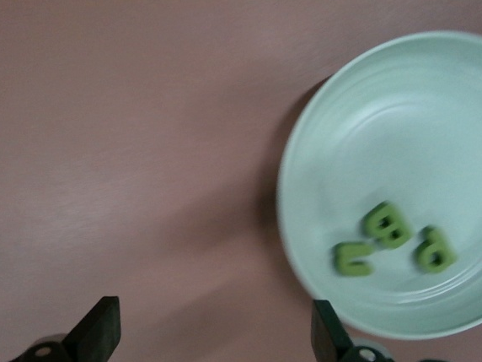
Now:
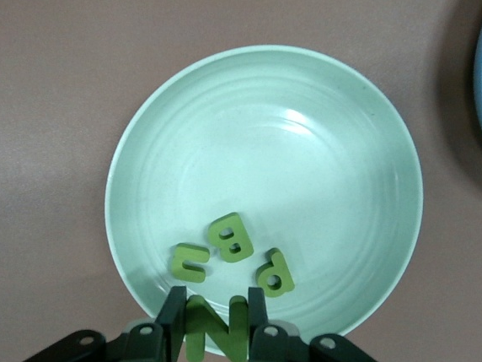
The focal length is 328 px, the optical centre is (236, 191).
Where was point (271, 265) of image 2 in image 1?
[429, 243]
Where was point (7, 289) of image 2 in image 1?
[186, 325]
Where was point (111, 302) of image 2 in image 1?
[283, 315]
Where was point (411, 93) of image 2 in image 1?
out of view
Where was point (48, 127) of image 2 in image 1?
[197, 164]
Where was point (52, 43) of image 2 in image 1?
[188, 86]
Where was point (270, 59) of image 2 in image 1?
[400, 47]
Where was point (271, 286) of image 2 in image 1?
[432, 263]
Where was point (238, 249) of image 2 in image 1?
[397, 235]
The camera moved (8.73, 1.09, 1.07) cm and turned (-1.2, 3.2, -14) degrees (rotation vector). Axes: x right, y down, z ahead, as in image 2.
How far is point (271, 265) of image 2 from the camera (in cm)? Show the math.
In image 1: (429, 243)
Lens distortion: small
Corrected for the turn = (429, 243) rotated by (1.2, -3.2, 14) degrees = (388, 276)
Shift in x = 388 - 271 = 117 px
Pixels from centre = 388 - 236 = 152 px
Depth = (focal length * move right - pixels from centre * move ahead) / shift = (328 * 8.73 - 152 * 1.07) / 117 = (2863.44 - 162.64) / 117 = 2700.8 / 117 = 23.1 cm
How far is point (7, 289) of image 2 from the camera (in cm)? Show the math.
In image 1: (186, 325)
Lens distortion: small
Corrected for the turn = (186, 325) rotated by (1.2, -3.2, 14) degrees = (137, 300)
Shift in x = 137 - 7 = 130 px
Pixels from centre = 137 - 236 = -99 px
Depth = (focal length * move right - pixels from centre * move ahead) / shift = (328 * 8.73 - (-99) * 1.07) / 130 = (2863.44 - (-105.93)) / 130 = 2969.37 / 130 = 22.8 cm
